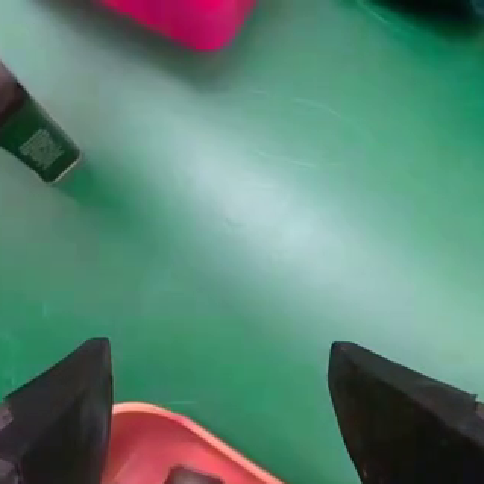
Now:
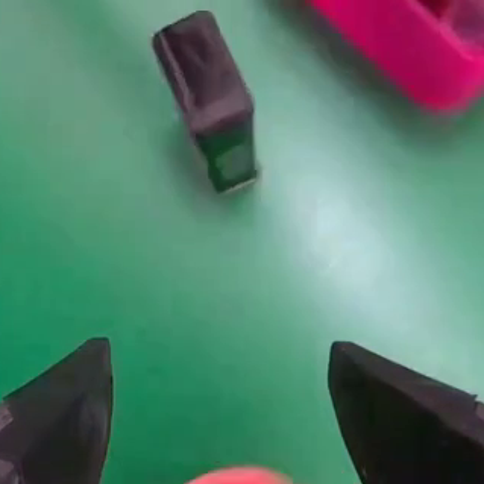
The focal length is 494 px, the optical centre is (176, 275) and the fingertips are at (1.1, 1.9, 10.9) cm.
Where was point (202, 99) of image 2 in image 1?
out of view
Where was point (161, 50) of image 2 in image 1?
out of view
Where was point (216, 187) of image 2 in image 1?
[42, 176]
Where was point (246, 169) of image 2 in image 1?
[63, 152]
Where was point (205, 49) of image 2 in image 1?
out of view
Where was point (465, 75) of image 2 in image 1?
[217, 11]
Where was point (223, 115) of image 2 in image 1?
[2, 108]
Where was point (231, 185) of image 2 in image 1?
[59, 172]
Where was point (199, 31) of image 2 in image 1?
out of view
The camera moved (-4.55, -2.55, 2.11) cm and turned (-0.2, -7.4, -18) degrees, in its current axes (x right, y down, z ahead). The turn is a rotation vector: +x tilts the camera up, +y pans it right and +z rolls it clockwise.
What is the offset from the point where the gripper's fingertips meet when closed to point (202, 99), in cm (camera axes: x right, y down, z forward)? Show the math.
In image 1: out of view, so can't triangulate
Estimated depth ≈ 22.2 cm
Right of the camera = (x − centre x) × depth / focal length = (202 − 176) × 22.2 / 494 = 1.2 cm
Down from the camera = (y − centre y) × depth / focal length = (99 − 275) × 22.2 / 494 = -7.9 cm
Offset = (right, down, depth) − fingertips = (1.2, -7.9, 22.2) − (1.1, 1.9, 10.9) = (0.1, -9.8, 11.3) cm
If I closed now, would that point be between the fingertips? no
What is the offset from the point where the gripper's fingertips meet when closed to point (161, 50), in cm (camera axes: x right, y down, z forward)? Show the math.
In image 1: out of view, so can't triangulate
Estimated depth ≈ 23.2 cm
Right of the camera = (x − centre x) × depth / focal length = (161 − 176) × 23.2 / 494 = -0.7 cm
Down from the camera = (y − centre y) × depth / focal length = (50 − 275) × 23.2 / 494 = -10.6 cm
Offset = (right, down, depth) − fingertips = (-0.7, -10.6, 23.2) − (1.1, 1.9, 10.9) = (-1.8, -12.5, 12.3) cm
If I closed now, would that point be between the fingertips? no
